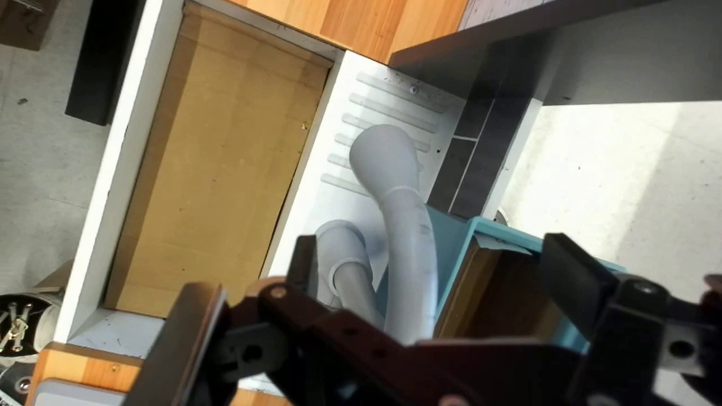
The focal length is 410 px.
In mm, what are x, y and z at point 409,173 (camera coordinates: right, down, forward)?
(22, -15, 192)

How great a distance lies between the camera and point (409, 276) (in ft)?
0.537

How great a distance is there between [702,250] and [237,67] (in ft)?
4.785

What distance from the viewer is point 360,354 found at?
84mm

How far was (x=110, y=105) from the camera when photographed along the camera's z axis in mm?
836

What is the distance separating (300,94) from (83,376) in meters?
0.335

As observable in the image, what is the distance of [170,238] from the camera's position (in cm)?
44.7

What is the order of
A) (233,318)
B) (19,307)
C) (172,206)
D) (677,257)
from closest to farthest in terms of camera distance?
(233,318), (172,206), (19,307), (677,257)

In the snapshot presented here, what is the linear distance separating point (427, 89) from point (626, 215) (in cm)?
107.4

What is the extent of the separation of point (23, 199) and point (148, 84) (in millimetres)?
778

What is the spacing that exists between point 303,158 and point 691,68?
1.072ft

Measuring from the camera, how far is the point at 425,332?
0.526 feet

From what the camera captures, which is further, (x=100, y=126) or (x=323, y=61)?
(x=100, y=126)

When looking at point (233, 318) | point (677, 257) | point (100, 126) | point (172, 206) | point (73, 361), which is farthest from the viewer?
point (677, 257)

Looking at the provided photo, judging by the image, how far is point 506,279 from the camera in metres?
0.269

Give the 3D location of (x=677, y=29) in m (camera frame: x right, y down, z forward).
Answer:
(0.103, -0.058, 0.136)

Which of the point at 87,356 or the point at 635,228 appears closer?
the point at 87,356

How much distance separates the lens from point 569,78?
21.5cm

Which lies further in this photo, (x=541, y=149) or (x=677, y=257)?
(x=677, y=257)

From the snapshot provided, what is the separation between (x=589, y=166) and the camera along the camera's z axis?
112.1cm

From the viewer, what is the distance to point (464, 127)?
34.8 centimetres

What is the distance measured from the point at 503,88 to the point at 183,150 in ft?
1.053

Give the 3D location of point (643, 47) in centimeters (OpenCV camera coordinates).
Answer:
(10.6, -6.0, 15.6)
